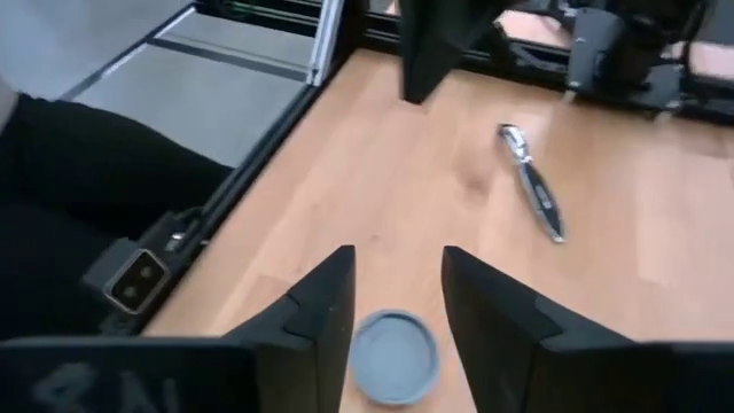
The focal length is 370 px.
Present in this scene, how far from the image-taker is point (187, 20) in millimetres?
2103

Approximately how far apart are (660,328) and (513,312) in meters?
0.325

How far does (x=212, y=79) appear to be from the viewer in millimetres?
1755

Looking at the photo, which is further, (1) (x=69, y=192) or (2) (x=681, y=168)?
(1) (x=69, y=192)

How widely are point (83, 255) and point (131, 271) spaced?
318 mm

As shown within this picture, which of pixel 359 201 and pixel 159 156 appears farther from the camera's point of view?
pixel 159 156

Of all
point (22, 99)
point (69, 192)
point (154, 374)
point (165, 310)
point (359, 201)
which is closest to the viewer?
point (154, 374)

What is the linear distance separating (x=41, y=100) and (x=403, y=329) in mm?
705

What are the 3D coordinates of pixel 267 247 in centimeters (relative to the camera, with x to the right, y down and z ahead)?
(-9.3, 4.0, 35.1)

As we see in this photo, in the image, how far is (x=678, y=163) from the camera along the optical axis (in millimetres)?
404

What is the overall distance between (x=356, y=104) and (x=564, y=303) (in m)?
0.321

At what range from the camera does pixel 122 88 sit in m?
1.730

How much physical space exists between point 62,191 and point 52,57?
1.899m

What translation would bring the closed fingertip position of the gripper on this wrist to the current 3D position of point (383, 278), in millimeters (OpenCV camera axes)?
(5, 47, 221)

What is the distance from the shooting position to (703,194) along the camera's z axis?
14.91 inches

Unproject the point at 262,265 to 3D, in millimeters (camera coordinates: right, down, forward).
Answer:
(-95, 56, 341)

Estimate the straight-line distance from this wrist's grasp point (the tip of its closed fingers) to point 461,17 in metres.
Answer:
0.140

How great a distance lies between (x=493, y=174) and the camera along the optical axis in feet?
1.310

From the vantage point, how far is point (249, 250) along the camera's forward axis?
0.350 m

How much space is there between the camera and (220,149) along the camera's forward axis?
4.870 feet

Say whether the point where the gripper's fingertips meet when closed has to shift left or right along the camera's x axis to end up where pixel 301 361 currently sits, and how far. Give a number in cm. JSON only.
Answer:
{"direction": "left", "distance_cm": 1.9}

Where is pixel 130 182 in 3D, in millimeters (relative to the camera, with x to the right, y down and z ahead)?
(-377, -35, 591)

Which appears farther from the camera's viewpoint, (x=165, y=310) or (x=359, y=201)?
(x=359, y=201)

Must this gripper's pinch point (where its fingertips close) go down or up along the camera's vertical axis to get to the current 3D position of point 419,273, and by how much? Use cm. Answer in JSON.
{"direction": "down", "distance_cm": 4.3}

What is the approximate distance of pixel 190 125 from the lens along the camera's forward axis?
5.145ft

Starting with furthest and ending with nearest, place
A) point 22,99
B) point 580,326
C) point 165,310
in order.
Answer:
point 22,99 → point 165,310 → point 580,326

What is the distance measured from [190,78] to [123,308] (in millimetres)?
1752
